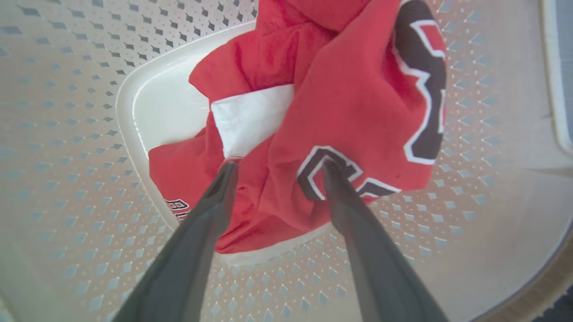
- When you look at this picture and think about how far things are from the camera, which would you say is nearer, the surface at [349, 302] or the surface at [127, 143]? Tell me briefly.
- The surface at [349, 302] is nearer the lens.
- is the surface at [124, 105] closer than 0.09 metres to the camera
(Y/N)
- N
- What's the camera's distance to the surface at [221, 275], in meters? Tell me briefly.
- About 0.191 metres from the camera.
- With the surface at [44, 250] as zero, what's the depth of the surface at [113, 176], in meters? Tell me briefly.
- Roughly 0.055 metres.
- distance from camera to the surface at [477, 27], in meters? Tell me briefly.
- Maybe 0.132 metres.
